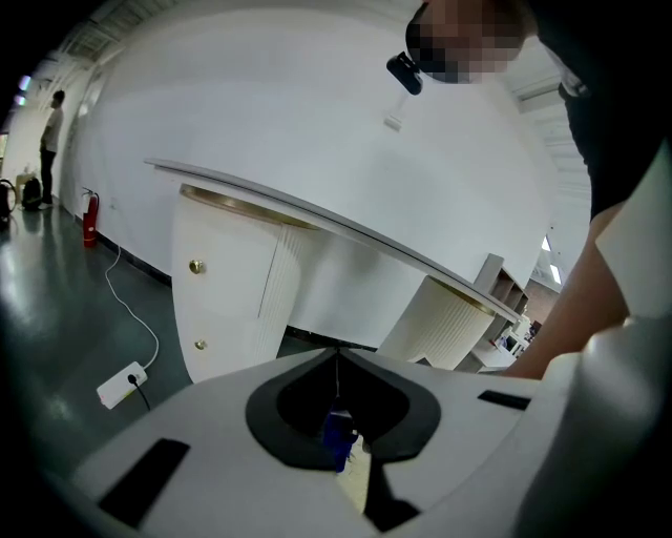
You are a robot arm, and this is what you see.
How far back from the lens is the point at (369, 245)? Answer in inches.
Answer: about 9.7 inches
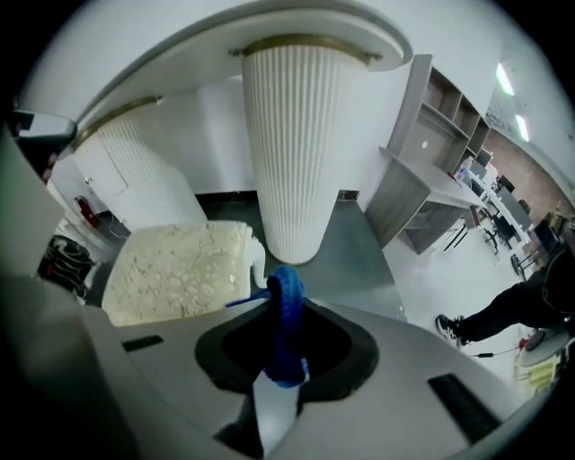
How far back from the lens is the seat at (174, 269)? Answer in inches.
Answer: about 7.1 inches
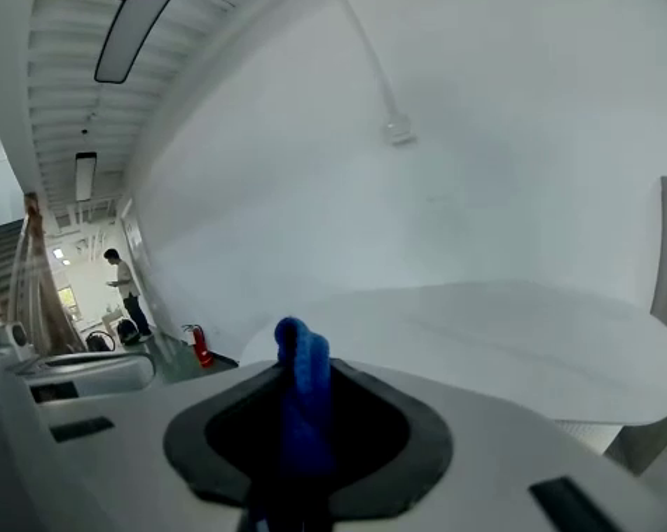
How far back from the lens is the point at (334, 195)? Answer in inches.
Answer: about 33.1 inches
